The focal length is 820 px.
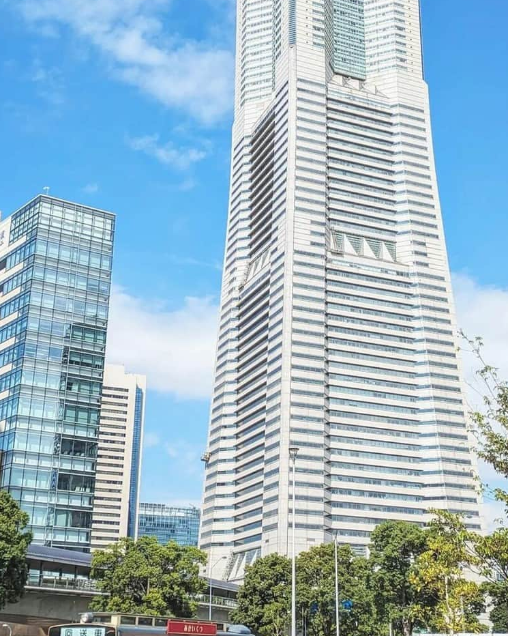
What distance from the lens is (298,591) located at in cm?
8039

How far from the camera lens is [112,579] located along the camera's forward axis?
60204mm

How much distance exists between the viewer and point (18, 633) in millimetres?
66148

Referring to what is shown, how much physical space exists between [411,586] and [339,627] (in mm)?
8105

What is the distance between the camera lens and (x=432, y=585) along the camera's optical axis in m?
27.9

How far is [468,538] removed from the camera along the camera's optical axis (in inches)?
652

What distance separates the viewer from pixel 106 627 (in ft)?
81.6

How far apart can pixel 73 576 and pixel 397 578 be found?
30487 millimetres

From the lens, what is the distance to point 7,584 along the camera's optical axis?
52403mm

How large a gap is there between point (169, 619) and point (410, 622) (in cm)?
5489

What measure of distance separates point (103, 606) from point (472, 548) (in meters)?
48.4

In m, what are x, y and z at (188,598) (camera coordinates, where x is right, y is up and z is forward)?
(-4.88, -21.01, 62.24)

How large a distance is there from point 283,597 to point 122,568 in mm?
24581

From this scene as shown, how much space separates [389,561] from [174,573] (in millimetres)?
27278

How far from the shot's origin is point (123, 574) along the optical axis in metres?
59.9

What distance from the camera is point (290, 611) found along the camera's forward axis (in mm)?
79775

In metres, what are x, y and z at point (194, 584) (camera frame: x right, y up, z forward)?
(-4.39, -19.85, 61.76)

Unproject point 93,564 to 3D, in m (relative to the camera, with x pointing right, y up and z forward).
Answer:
(-11.90, -18.28, 61.69)
